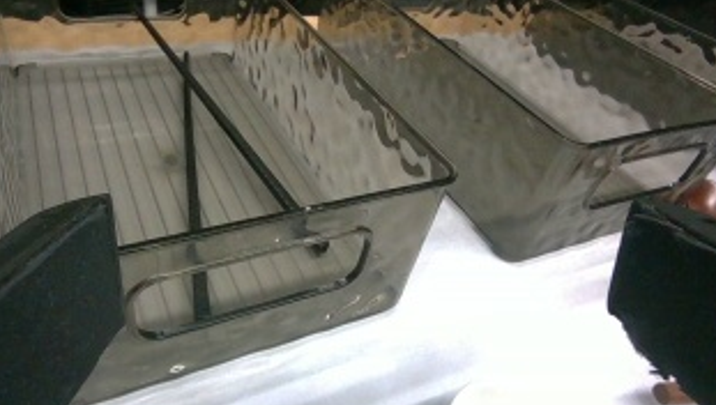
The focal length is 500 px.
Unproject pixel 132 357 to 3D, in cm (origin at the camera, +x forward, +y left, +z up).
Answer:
(16.2, 7.6, -5.2)

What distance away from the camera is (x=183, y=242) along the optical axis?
0.446ft

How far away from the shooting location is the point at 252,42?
33.7 centimetres

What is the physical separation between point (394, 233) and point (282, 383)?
7.3cm

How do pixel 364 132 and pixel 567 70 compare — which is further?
pixel 567 70

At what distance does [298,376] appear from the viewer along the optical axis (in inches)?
7.72

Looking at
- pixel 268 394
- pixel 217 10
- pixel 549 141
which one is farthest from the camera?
pixel 217 10

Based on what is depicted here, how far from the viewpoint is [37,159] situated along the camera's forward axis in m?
0.25

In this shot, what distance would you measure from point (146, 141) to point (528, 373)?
0.764 ft

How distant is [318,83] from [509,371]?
167mm

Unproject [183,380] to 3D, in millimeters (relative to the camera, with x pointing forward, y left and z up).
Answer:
(183, 66, -67)

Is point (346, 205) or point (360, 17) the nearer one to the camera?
point (346, 205)

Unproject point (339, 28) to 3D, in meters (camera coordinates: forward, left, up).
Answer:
(0.375, 0.015, 0.131)

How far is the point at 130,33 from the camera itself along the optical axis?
1.124ft

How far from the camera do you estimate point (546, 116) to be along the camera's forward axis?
0.41m

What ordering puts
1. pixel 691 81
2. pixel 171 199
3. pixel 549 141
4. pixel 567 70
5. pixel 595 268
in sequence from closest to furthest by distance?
pixel 549 141 < pixel 171 199 < pixel 595 268 < pixel 691 81 < pixel 567 70

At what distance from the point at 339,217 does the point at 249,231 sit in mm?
32

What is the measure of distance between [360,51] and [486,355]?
22.5 centimetres

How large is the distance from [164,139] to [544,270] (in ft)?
0.74

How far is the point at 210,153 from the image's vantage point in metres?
0.29

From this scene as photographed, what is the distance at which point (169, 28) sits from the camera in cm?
35.2

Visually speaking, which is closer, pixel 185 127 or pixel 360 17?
pixel 185 127

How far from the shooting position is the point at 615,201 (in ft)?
0.92
